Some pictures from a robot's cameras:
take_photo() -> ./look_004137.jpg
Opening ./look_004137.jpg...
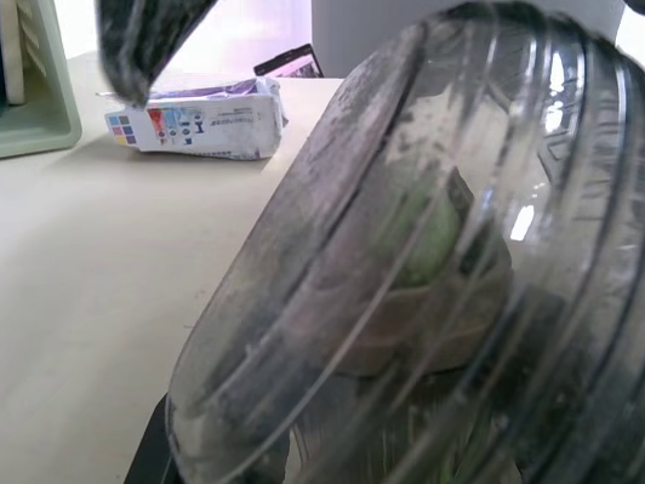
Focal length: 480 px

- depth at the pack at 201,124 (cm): 36
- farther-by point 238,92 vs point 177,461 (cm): 32
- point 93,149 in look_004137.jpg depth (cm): 41
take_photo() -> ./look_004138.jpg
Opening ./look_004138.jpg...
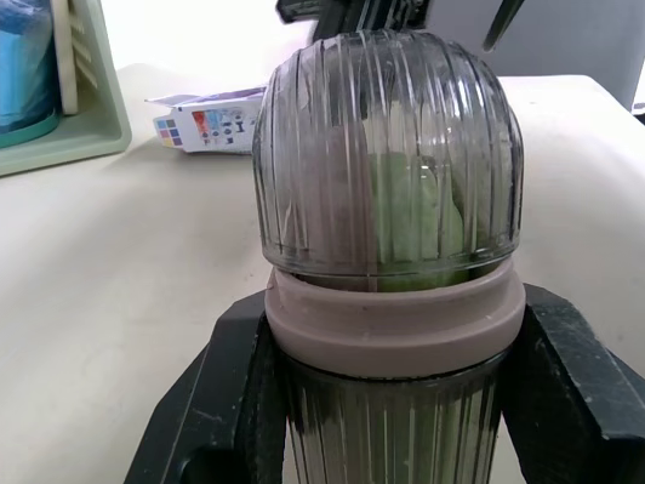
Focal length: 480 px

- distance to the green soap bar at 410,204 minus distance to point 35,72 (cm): -39
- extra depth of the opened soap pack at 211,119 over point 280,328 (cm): 28
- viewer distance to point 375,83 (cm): 7
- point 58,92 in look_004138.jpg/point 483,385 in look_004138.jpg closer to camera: point 483,385 in look_004138.jpg
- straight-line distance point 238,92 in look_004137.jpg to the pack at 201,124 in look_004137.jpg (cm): 4
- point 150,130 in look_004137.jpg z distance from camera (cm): 37
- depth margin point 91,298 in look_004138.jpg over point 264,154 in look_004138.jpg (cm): 18
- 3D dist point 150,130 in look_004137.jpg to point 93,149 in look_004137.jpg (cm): 8
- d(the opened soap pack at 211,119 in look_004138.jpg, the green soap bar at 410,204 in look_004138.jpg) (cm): 31
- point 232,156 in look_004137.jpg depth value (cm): 37
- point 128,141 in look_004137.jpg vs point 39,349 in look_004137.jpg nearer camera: point 39,349 in look_004137.jpg
